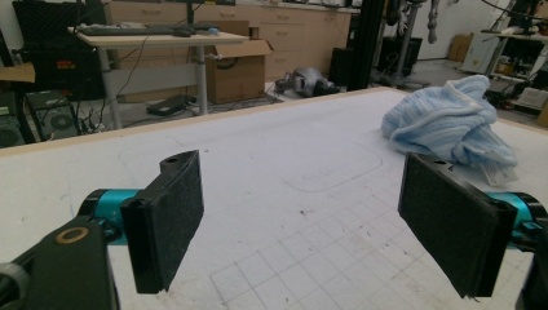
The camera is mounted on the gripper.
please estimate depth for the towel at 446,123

~0.339 metres.

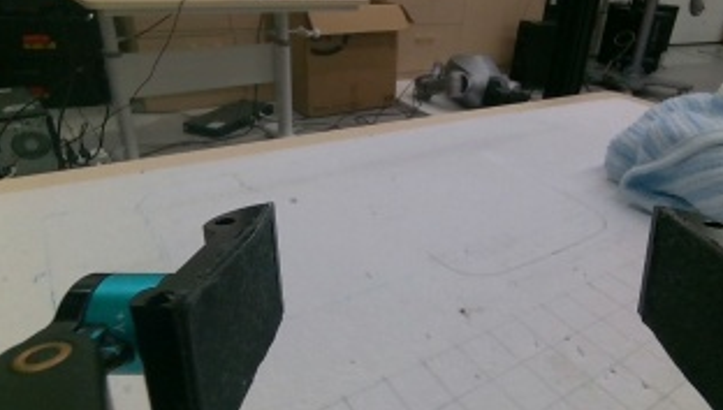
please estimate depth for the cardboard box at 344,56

~2.477 metres.

